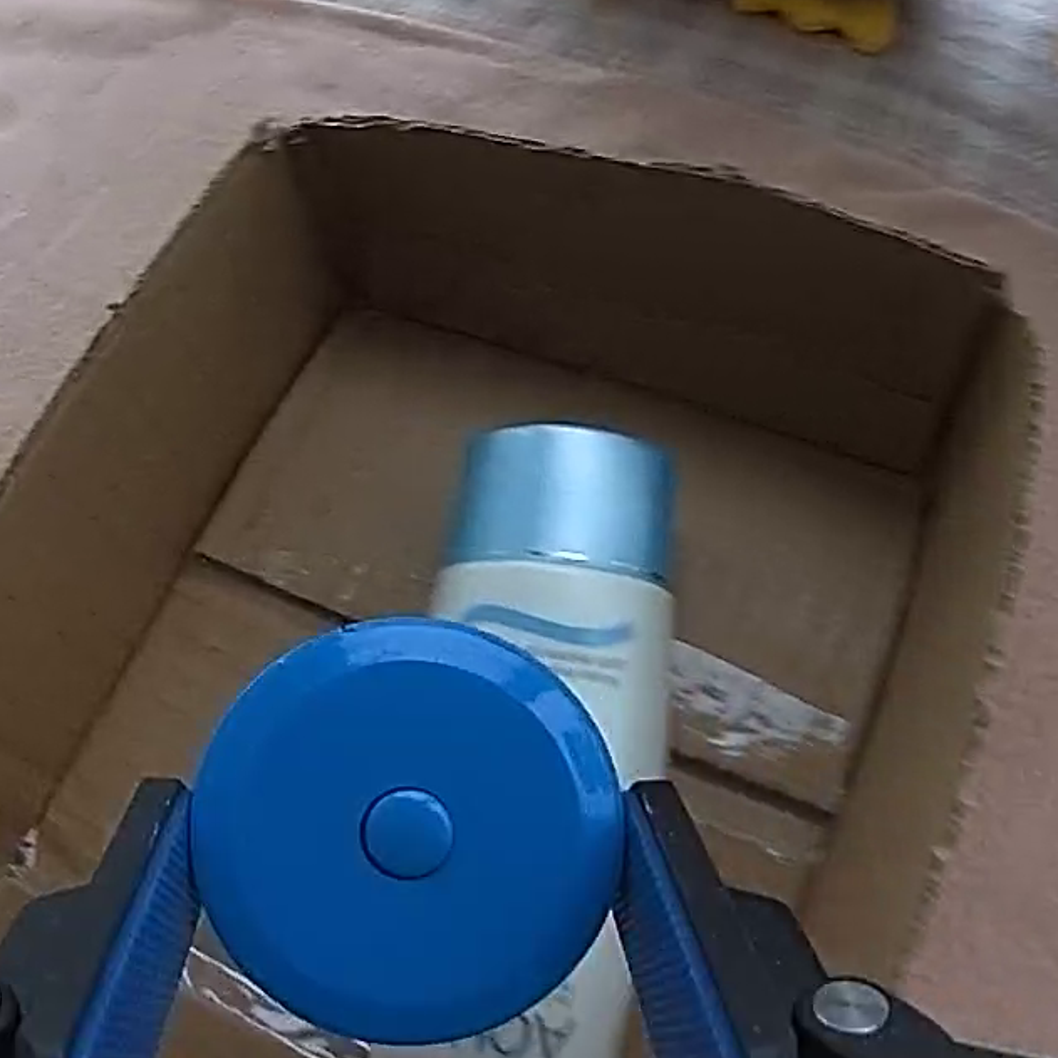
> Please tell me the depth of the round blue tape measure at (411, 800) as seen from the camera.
About 11.1 cm
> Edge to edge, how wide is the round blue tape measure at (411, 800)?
About 4.8 cm
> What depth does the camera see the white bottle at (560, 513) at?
About 18.7 cm
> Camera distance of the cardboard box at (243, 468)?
About 24.6 cm
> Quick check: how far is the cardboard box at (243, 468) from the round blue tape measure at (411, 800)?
About 14.7 cm
